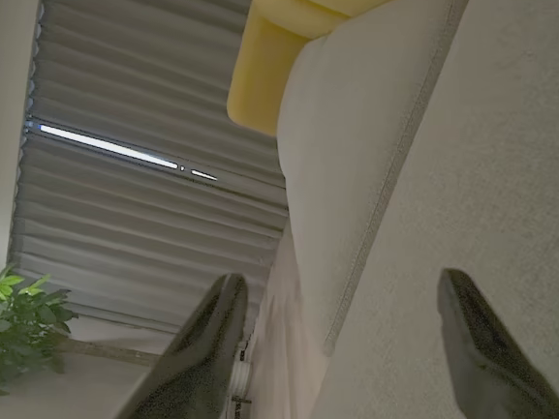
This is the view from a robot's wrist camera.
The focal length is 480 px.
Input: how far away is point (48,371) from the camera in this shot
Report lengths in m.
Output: 3.42 metres.
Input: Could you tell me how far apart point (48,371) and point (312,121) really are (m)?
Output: 3.11 metres.
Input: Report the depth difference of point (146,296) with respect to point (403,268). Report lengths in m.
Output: 3.76 metres.
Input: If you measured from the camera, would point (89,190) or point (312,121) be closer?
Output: Point (312,121).
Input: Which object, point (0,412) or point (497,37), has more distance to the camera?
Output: Point (0,412).
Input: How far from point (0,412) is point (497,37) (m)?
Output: 3.53 metres.
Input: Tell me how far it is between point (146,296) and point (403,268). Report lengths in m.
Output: 4.00 metres.
